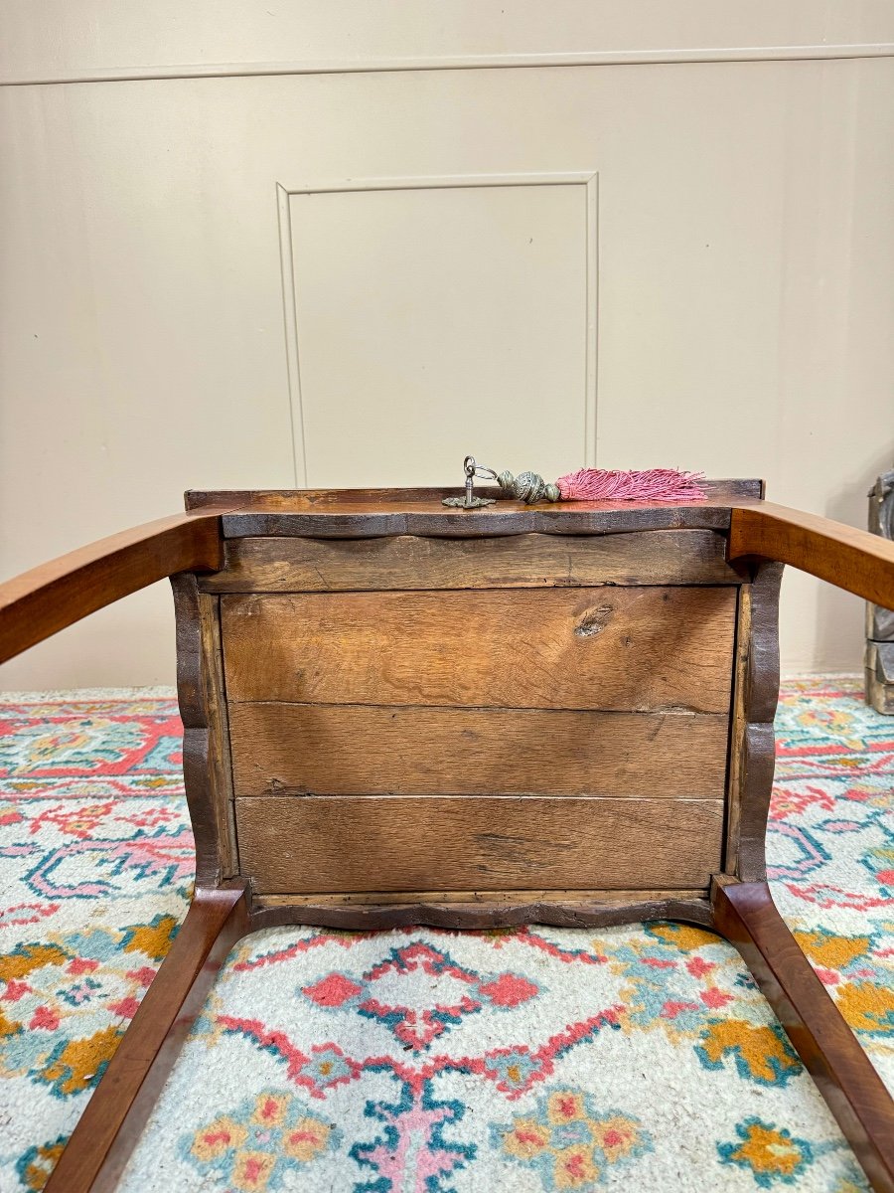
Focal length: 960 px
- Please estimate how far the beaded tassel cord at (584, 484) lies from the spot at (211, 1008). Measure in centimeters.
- 49.1 centimeters
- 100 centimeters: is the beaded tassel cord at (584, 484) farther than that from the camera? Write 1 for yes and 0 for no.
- 0
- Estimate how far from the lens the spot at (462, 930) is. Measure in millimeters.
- 766 millimeters
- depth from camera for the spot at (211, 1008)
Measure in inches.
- 27.2 inches
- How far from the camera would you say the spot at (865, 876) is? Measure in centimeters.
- 83.6 centimeters
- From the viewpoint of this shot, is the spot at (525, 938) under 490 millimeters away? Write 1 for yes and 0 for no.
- 0
